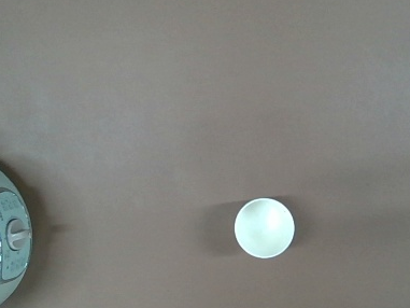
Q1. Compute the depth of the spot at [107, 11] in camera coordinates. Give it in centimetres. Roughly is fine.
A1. approximately 62 cm

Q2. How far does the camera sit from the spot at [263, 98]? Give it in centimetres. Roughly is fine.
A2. approximately 61 cm

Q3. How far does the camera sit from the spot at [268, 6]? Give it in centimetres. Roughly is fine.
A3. approximately 61 cm

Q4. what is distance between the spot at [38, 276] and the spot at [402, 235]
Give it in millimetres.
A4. approximately 549 mm

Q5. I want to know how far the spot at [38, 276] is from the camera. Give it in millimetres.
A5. approximately 624 mm

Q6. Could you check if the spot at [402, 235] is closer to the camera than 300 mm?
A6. no

